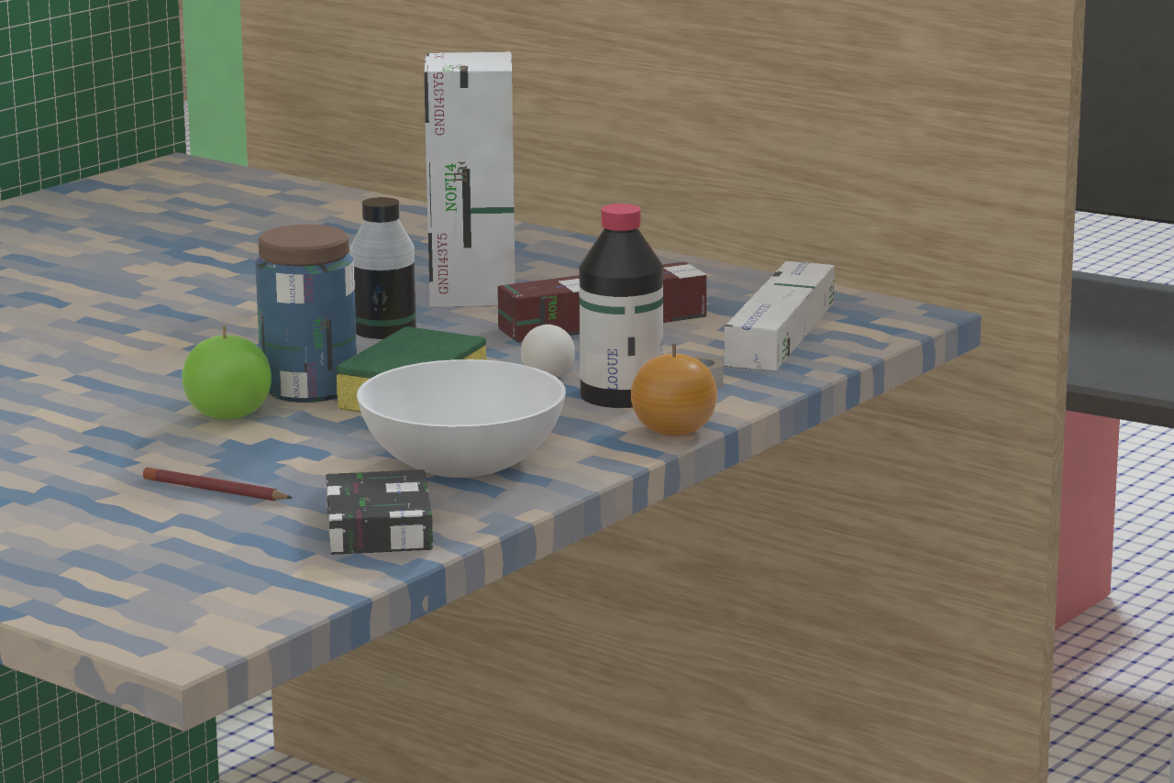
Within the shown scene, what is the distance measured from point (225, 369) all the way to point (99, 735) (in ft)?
3.310

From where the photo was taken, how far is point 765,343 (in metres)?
2.301

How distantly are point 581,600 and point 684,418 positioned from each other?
86.9cm

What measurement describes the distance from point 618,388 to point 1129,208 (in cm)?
139.9

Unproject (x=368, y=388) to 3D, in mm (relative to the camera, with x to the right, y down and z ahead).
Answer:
(-159, -2, 2116)

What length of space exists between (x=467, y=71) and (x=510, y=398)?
37.5cm

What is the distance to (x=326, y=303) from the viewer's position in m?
2.215

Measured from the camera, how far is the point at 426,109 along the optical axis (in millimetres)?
2421

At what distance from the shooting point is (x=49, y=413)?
2.221m

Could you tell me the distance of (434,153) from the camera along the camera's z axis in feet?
7.982

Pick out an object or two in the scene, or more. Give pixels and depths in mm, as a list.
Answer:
- jar [305, 309]: 2212 mm

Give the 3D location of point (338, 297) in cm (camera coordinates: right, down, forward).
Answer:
(-19.0, -7.2, 222.2)

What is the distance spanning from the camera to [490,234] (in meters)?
2.457

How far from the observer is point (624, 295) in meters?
2.196

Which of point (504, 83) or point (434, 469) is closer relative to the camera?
point (434, 469)

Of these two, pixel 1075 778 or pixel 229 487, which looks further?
pixel 1075 778

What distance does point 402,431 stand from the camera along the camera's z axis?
2040mm

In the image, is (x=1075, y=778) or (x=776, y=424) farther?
(x=1075, y=778)
